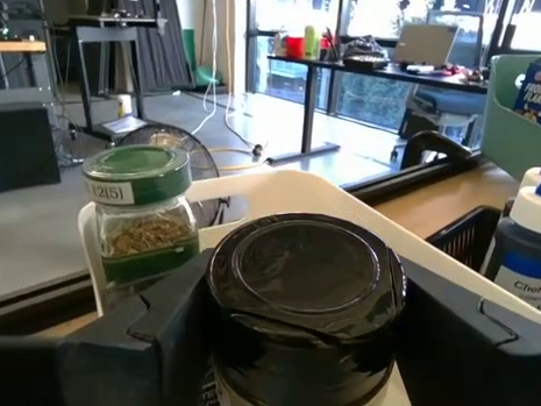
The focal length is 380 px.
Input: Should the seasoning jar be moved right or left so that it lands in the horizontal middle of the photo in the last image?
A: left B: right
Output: B
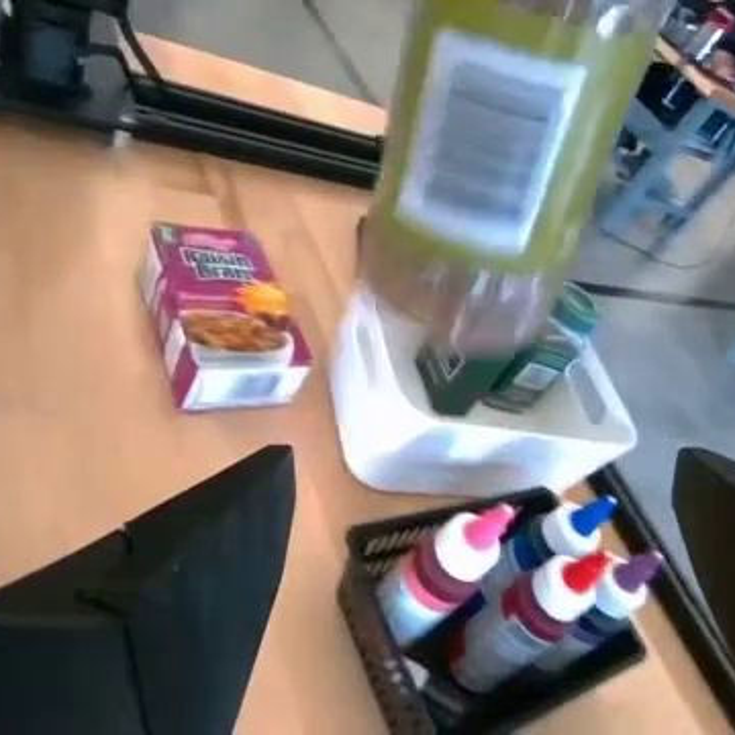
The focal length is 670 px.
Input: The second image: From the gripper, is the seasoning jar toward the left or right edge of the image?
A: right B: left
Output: A
